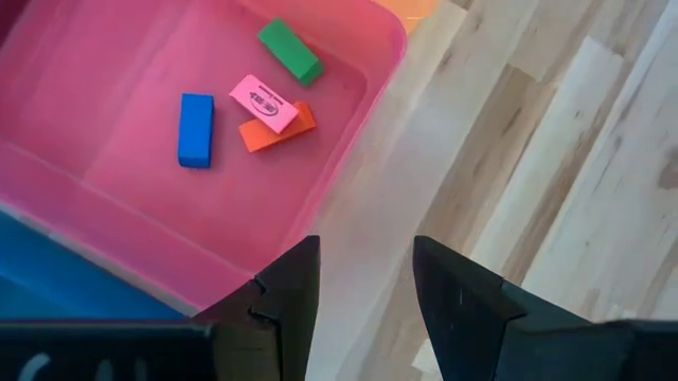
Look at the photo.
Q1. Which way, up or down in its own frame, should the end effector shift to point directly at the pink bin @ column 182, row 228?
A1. To aim directly at the pink bin @ column 182, row 228, the end effector must shift, in its own frame, down.

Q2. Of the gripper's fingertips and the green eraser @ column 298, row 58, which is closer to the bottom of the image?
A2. The gripper's fingertips are nearer the bottom of the image than the green eraser @ column 298, row 58.

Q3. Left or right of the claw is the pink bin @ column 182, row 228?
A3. Easy: left.

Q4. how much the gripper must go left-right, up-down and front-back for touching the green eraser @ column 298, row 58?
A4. I'd say 41 mm left, 62 mm up and 159 mm forward.

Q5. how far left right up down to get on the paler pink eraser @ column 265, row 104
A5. Go 61 mm left and 34 mm up.

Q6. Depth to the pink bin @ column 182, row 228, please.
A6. The camera is 238 mm from the pink bin @ column 182, row 228.

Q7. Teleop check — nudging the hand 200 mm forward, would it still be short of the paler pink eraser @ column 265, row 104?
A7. No.

